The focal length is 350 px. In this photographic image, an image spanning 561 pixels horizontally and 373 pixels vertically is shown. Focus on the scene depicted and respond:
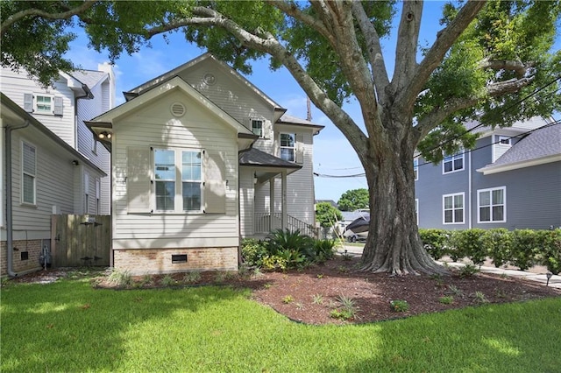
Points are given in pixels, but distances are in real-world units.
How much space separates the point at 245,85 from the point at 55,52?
6.80 m

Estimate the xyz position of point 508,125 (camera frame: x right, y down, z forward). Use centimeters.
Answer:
(793, -211, 1214)

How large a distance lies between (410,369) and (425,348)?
611 millimetres

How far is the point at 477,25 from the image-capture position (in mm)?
10227

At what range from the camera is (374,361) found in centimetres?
360

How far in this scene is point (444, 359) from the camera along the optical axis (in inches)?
144

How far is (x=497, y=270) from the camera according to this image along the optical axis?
10.6m

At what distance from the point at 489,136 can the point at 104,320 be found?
19.2 metres

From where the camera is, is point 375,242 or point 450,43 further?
point 375,242

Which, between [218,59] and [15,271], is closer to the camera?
[15,271]

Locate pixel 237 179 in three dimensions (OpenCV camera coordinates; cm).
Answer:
(-116, -20, 932)

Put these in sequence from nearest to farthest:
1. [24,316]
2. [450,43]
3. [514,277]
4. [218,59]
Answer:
[24,316] < [450,43] < [514,277] < [218,59]

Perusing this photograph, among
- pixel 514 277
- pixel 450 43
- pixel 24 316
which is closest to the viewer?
pixel 24 316

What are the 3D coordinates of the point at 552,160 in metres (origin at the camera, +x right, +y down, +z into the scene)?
(11.40, -1.08, 14.66)

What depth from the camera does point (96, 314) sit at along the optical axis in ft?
17.0

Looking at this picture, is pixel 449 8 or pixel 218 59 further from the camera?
pixel 218 59

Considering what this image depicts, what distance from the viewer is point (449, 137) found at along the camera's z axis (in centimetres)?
1265

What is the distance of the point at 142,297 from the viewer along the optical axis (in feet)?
20.7

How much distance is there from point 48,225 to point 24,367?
7938mm

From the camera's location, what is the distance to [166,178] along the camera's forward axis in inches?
344

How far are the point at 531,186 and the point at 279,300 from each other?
1499 centimetres

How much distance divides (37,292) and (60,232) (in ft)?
13.5

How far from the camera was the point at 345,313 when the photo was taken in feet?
16.6
